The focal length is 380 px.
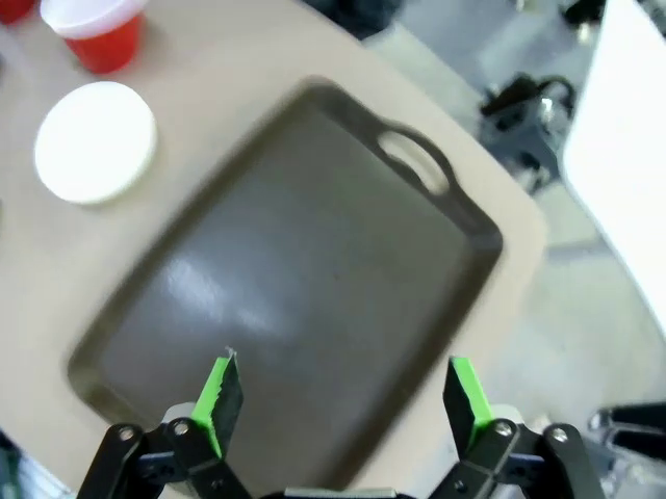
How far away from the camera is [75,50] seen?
0.25m

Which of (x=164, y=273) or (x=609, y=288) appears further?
(x=609, y=288)

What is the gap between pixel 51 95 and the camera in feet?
0.97

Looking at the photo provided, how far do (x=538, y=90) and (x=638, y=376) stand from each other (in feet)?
5.62

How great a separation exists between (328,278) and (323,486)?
21.0 centimetres

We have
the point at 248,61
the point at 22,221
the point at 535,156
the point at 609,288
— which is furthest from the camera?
the point at 609,288

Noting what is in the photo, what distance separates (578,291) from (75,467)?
6.115ft

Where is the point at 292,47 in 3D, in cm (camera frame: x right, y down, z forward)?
(-5.1, -23.7, 37.8)

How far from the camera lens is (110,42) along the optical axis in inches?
10.28

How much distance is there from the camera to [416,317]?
1.239 ft

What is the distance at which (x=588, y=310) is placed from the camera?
1.53m

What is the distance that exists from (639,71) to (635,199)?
0.23 meters

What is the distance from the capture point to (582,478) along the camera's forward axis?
0.07 meters

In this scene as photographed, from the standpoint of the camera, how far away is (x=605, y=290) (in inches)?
62.56

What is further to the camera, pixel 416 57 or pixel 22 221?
pixel 416 57

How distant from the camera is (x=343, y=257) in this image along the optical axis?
0.36 meters

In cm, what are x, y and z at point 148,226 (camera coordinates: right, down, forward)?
(-17.4, -2.9, 31.6)

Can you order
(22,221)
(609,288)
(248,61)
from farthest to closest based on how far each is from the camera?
(609,288) → (248,61) → (22,221)

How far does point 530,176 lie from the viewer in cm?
136.0

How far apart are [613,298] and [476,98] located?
1.25 metres

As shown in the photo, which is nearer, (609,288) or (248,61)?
(248,61)

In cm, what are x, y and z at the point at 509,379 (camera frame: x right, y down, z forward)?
(68.5, 48.9, 135.4)

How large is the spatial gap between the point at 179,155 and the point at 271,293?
0.16m
